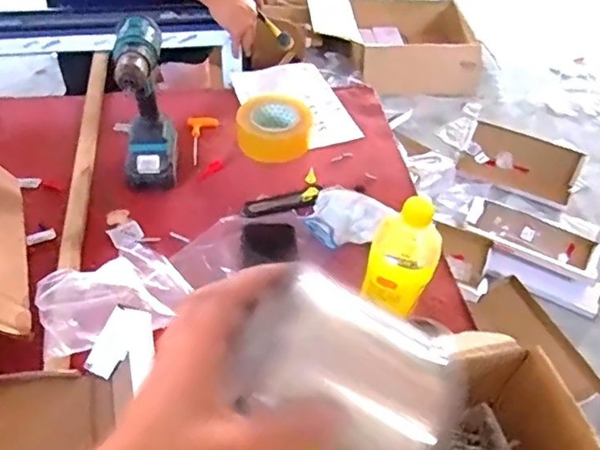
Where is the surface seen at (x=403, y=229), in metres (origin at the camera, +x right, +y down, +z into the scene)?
(0.111, 0.005, 0.612)

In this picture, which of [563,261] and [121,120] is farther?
[563,261]

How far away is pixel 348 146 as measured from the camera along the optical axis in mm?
994

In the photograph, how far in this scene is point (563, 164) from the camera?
7.469ft

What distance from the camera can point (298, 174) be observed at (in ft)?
3.103

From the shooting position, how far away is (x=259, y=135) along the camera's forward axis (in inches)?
37.26

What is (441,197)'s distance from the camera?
79.88 inches

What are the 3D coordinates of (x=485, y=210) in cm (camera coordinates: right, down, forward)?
(66.0, -5.1, 204.8)

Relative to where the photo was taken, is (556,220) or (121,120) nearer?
(121,120)

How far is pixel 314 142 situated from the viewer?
1010 millimetres

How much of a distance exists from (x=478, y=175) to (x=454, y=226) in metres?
0.349

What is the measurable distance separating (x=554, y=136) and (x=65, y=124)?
79.61 inches

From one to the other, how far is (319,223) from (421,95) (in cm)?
182.2

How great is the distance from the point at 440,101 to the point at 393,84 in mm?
221

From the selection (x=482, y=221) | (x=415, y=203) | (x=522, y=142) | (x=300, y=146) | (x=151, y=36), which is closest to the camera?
(x=415, y=203)

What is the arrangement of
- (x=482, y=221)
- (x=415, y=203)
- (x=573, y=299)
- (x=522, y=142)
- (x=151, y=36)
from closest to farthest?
1. (x=415, y=203)
2. (x=151, y=36)
3. (x=573, y=299)
4. (x=482, y=221)
5. (x=522, y=142)

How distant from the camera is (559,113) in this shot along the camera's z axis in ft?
8.822

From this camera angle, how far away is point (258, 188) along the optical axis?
36.96 inches

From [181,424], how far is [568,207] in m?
2.178

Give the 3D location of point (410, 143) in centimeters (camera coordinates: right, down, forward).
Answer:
(43.8, -32.2, 225.9)

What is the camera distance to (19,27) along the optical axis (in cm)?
110.9

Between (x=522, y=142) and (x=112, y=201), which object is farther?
(x=522, y=142)

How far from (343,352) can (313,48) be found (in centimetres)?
252.3
